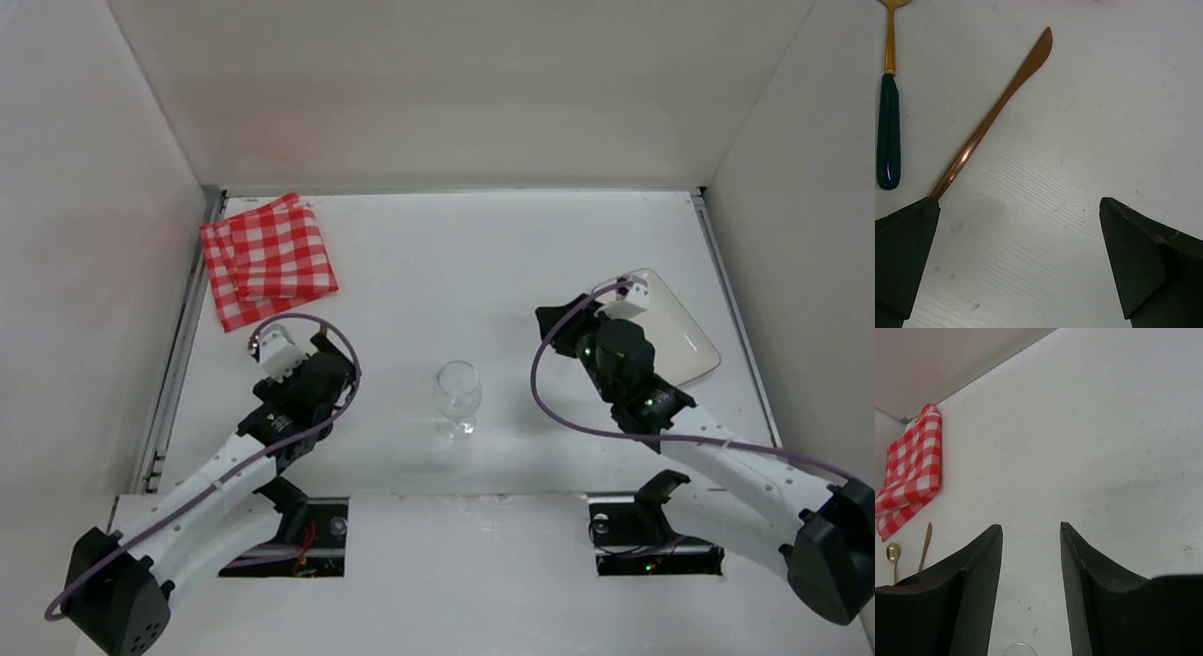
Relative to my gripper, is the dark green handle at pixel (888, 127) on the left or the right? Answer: Left
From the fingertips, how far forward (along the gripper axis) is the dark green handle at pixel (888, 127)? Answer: ~2.5 inches
